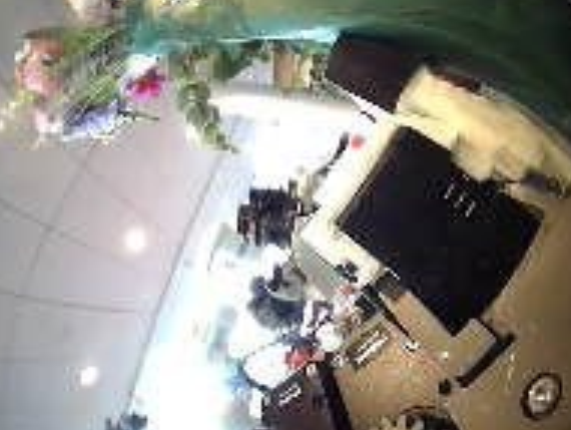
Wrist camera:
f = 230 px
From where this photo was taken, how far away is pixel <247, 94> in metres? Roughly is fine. 2.7 meters
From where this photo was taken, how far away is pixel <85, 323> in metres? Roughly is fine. 1.5 meters
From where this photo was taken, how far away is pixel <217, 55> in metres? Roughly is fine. 1.3 meters
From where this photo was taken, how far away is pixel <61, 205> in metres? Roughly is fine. 1.2 meters
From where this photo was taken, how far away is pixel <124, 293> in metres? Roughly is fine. 2.1 meters
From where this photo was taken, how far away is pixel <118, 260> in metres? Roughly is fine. 1.9 meters
